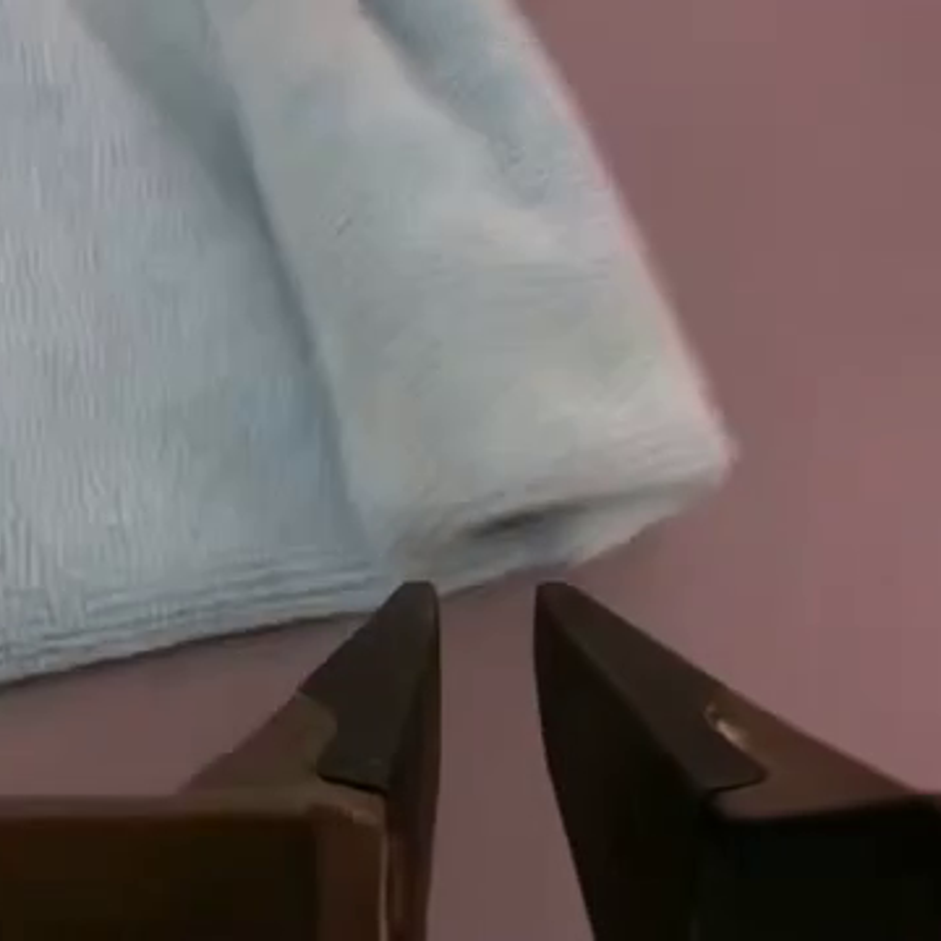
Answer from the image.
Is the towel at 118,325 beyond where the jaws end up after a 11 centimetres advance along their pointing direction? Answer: no
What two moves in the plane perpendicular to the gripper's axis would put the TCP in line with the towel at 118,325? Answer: left: 2.3 inches; up: 1.2 inches
